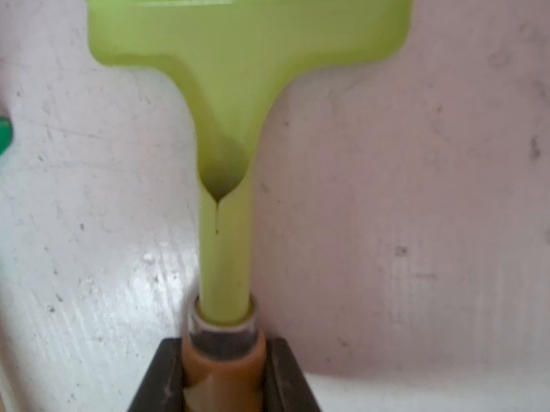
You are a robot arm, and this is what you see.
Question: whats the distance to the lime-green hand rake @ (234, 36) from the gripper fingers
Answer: Close to 8.4 cm.

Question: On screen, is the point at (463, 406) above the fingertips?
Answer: No.

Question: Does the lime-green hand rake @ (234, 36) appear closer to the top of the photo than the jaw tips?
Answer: Yes.

